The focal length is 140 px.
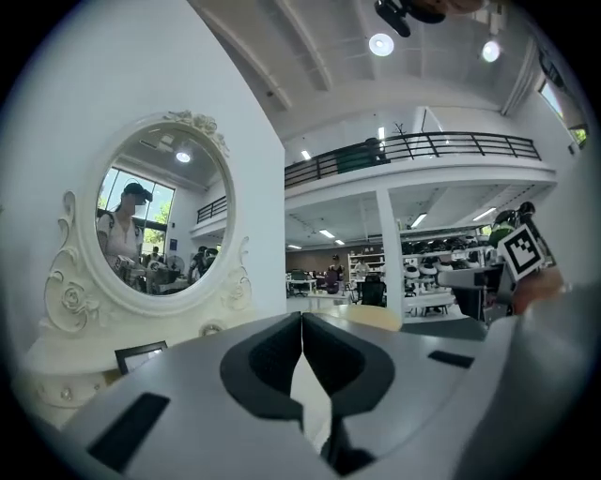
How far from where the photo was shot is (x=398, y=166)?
2.18 meters

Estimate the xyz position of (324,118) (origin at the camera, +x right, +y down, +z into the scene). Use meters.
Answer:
(0.711, -3.676, 3.311)

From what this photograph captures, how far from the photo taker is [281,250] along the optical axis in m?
0.90

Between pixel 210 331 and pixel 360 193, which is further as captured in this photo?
pixel 360 193

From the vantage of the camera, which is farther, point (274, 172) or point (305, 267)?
point (305, 267)

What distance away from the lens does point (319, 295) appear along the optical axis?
116.40 inches

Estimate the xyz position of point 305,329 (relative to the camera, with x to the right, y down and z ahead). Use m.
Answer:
(0.004, 0.066, 0.098)

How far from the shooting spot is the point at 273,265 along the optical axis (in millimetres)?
794

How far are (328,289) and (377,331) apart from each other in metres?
3.08

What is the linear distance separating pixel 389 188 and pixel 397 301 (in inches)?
79.05

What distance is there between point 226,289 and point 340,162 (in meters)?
3.50

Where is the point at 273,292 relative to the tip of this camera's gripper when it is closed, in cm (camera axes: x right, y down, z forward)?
(-15.6, 22.6, 64.6)

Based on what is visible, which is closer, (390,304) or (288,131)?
(390,304)

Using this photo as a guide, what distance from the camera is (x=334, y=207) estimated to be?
11.126 ft

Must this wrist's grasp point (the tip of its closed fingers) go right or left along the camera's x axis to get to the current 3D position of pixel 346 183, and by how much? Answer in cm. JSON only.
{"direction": "right", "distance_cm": 92.2}

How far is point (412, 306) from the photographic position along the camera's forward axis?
2487mm

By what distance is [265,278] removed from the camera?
69.5 centimetres

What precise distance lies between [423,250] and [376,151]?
7.805 feet

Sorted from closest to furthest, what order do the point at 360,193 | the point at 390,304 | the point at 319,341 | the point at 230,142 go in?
the point at 319,341
the point at 230,142
the point at 390,304
the point at 360,193

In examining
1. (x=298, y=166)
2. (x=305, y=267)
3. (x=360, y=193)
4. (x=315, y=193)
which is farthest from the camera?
(x=305, y=267)

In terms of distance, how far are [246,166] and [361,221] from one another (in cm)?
456.7

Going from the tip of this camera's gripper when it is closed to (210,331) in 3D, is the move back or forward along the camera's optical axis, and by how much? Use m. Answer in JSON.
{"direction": "forward", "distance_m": 0.139}

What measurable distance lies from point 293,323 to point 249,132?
3.038 feet

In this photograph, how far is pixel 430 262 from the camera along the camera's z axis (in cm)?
203.3

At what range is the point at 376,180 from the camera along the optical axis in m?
2.38

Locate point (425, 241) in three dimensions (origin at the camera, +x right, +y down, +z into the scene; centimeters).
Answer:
(239.4, -3.5, 216.7)

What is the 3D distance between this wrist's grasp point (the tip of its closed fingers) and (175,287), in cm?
42.9
